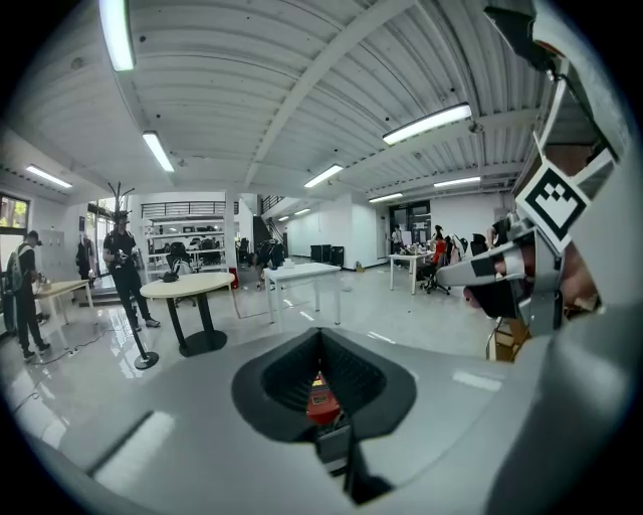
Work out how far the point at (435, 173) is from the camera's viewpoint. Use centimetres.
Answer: Roughly 305.0cm.
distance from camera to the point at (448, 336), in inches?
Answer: Around 49.2in.
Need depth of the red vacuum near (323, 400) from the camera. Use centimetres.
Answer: Roughly 51.0cm from the viewpoint.
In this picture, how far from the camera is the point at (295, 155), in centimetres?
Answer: 254.5cm.
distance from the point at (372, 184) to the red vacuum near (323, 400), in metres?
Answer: I'd say 4.833m.
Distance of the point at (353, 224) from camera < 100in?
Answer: no
